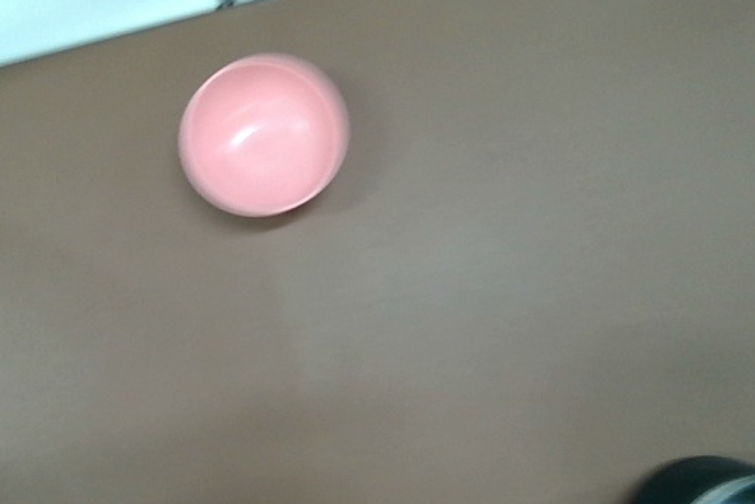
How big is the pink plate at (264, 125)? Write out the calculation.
Actual size ≈ 15.6 cm
Opposite edges: (203, 196), (323, 75)
Size in pixels = √((323 - 203)² + (196 - 75)²) = 170 px
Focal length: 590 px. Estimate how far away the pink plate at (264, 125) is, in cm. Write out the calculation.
Distance = focal length × actual size / size in pixels = 590 × 15.6 / 170 = 54.1 cm
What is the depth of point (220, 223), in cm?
56.6
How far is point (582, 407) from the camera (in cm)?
53.9
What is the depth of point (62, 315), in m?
0.585
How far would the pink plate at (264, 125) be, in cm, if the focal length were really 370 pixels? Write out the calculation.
Distance = focal length × actual size / size in pixels = 370 × 15.6 / 170 = 34.0 cm
